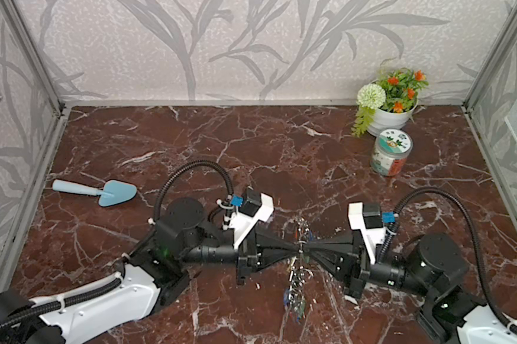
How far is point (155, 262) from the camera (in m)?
0.660
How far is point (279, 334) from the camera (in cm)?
84.0
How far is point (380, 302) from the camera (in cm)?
88.1
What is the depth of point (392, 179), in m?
1.082
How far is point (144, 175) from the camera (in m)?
1.088
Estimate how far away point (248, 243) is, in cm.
67.4
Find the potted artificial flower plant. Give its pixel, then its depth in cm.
(388, 102), 106.2 cm
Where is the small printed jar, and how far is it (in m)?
(391, 147), 1.035 m
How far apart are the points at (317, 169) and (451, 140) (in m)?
0.382
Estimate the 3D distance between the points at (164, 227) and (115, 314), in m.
0.127
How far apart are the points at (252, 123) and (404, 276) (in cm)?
63.6
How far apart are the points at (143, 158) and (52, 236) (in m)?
0.279
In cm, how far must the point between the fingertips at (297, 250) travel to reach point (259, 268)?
6.7
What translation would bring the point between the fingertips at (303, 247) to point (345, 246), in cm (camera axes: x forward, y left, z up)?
-3.2, -6.0, 0.9
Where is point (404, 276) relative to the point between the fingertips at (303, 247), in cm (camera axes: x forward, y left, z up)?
-4.8, -14.7, -3.3
